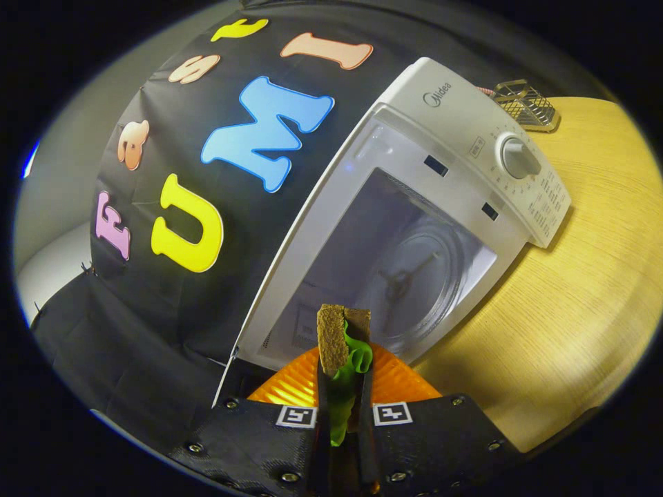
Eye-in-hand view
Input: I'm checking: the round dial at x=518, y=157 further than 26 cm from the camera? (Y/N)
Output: N
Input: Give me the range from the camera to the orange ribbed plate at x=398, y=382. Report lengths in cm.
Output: 8.1 cm
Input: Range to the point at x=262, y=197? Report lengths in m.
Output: 0.595 m
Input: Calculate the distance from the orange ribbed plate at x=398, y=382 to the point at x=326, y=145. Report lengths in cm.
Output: 59.7 cm
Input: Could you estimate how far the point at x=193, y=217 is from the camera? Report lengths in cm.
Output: 62.2 cm
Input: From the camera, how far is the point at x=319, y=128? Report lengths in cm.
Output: 52.0 cm
